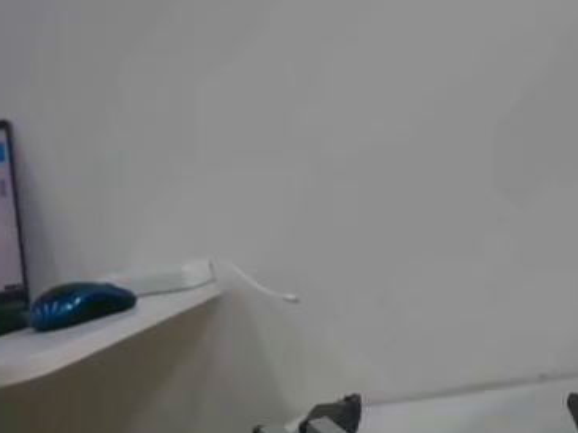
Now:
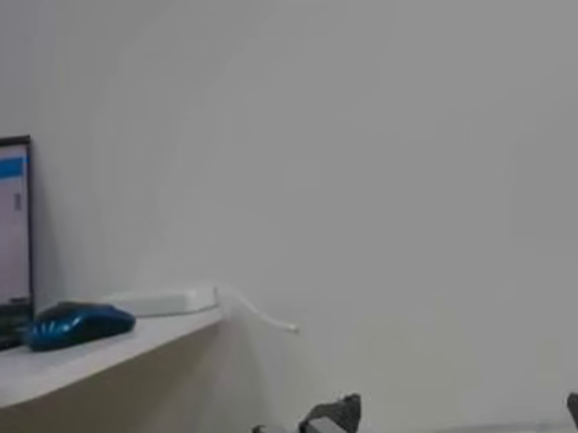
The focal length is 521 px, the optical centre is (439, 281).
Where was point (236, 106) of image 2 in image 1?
[218, 79]
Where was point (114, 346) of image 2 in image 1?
[117, 324]
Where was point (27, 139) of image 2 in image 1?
[5, 124]
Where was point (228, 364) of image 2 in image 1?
[229, 338]
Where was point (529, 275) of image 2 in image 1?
[521, 234]
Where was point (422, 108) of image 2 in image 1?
[406, 72]
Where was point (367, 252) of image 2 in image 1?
[360, 219]
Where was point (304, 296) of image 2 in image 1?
[300, 267]
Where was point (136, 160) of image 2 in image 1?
[120, 139]
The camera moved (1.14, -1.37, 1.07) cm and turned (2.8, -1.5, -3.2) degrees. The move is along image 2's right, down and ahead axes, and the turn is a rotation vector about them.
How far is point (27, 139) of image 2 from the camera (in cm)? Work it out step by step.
In image 1: (5, 124)
Lens distortion: too large to triangulate
Estimated depth ~ 64.0 cm
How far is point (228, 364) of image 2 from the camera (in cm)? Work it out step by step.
In image 1: (229, 338)
Lens distortion: small
Without the rotation = (229, 338) rotated by (-2.8, 1.5, 3.2) degrees = (240, 352)
Disparity in x = 240 - 228 = 12 px
Pixels from centre = 240 - 439 = -199 px
Depth = (focal length * move right - pixels from centre * move ahead) / disparity = (521 * 1.14 - (-199) * 1.07) / 12 = (593.94 - (-212.93)) / 12 = 806.87 / 12 = 67.2 cm
